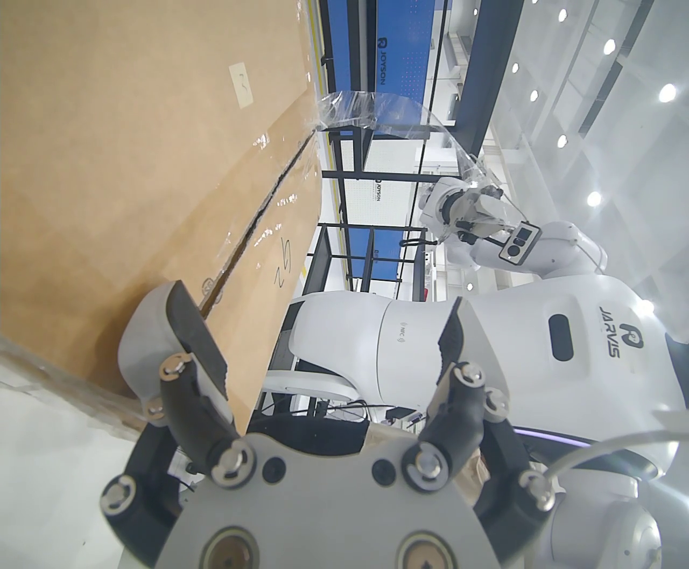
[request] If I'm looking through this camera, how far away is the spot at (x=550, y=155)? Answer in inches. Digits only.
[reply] 143.9
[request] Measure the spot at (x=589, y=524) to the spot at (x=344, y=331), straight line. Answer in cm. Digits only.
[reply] 41.7
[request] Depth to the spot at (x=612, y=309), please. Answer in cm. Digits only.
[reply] 32.0
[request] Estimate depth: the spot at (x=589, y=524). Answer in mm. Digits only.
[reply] 260
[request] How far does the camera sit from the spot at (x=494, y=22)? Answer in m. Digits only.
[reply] 0.561
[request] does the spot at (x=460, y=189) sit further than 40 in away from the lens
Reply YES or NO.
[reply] NO
